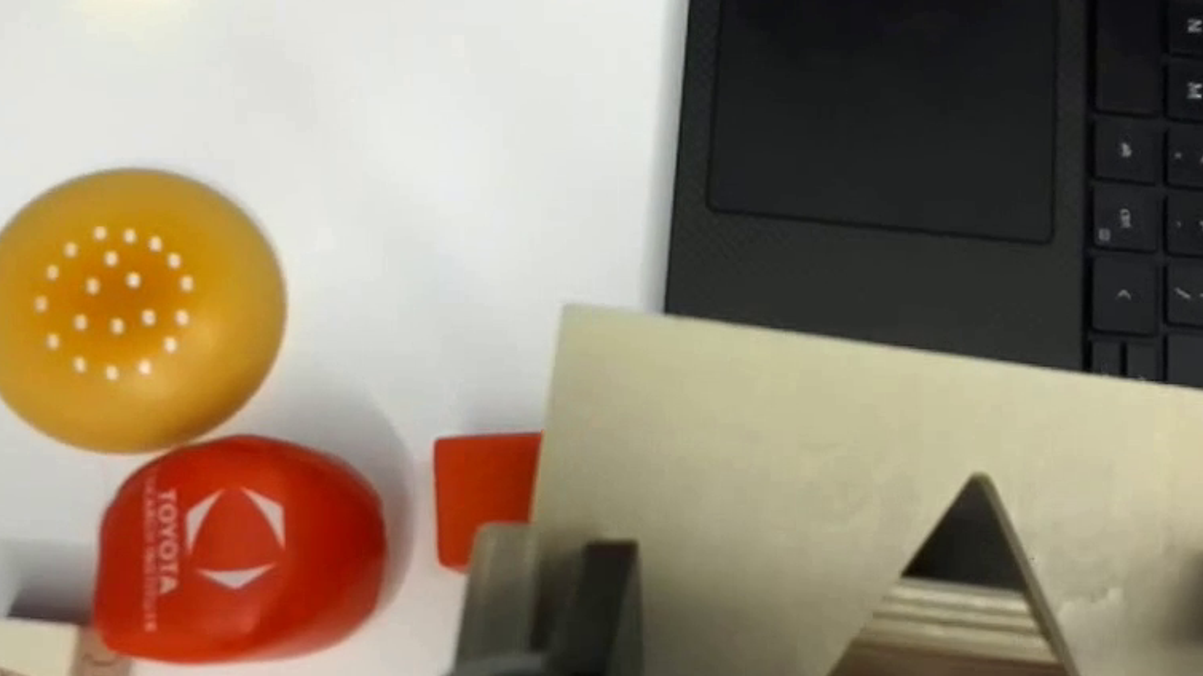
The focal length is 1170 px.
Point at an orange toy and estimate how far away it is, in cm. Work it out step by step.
Location: (126, 286)
Endpoints: (128, 171), (128, 451)
Size in pixels = 451 - 171 = 280 px
Real size ≈ 6.7 cm
Distance from the camera = focal length · real size / size in pixels = 1170 · 6.7 / 280 = 28.0 cm
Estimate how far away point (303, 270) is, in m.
0.29
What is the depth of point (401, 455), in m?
0.29
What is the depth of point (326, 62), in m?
0.30
